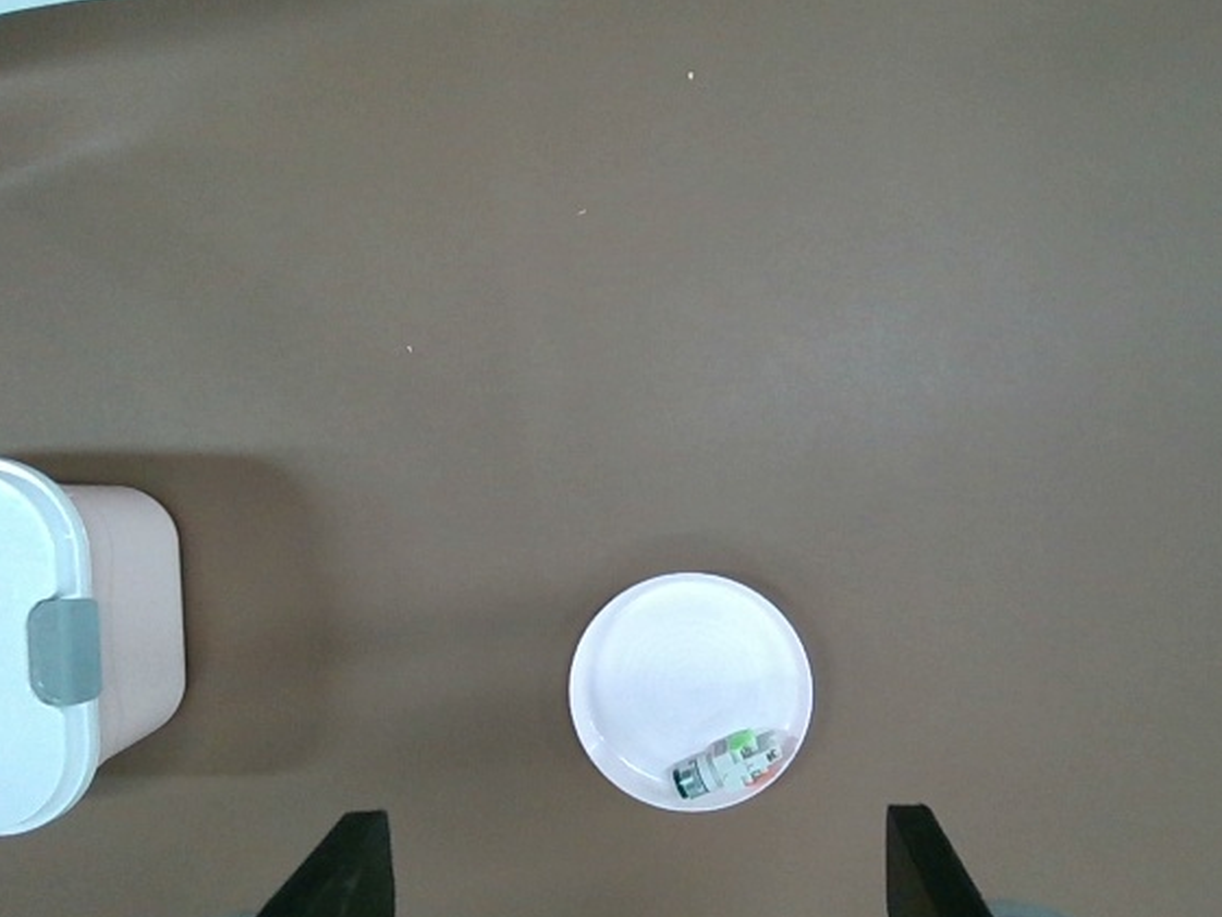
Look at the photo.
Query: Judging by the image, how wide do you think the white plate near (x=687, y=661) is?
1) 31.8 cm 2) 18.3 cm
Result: 2
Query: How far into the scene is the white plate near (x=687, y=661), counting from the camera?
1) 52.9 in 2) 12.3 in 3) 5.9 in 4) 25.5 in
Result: 4
